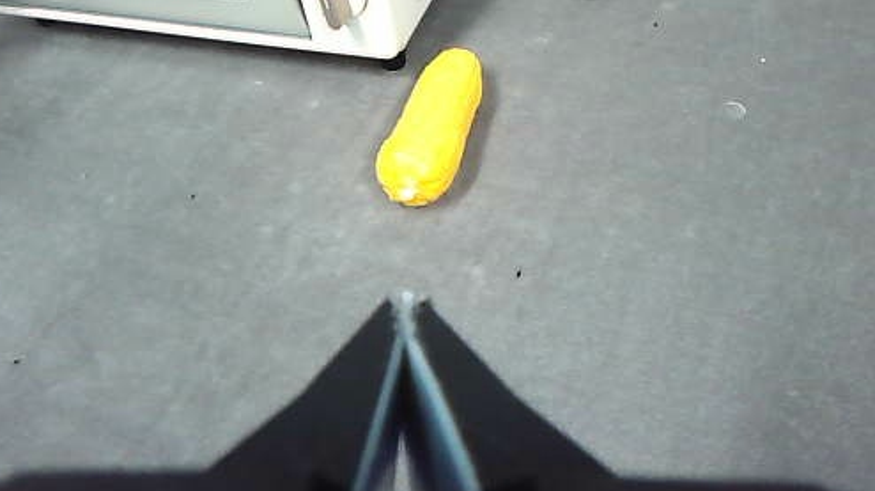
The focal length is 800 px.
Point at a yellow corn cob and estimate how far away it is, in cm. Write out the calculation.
Location: (433, 124)
Edge pixels: (403, 110), (467, 145)
Size in pixels = √((467 - 403)² + (145 - 110)²) = 73 px
Real size ≈ 4.4 cm
Distance from the camera = focal length × real size / size in pixels = 800 × 4.4 / 73 = 48.2 cm
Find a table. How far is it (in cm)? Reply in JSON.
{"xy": [751, 275], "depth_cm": 40.6}
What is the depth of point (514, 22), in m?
0.586
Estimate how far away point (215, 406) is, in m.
0.398
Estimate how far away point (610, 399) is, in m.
0.371
